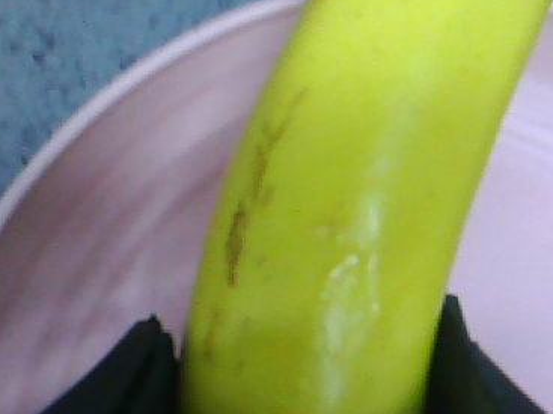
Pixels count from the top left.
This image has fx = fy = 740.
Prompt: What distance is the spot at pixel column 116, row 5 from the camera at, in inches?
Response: Approximately 6.8 inches.

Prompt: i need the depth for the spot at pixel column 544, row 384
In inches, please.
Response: Estimated at 6.3 inches.

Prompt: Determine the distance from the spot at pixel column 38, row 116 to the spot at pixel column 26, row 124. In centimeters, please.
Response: About 0.3 centimeters, straight-line.

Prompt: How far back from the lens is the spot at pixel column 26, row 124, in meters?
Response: 0.163 meters from the camera.

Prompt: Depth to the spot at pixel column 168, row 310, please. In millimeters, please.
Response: Maybe 151 millimeters.

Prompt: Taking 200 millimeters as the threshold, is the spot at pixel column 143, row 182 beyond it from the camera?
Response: no

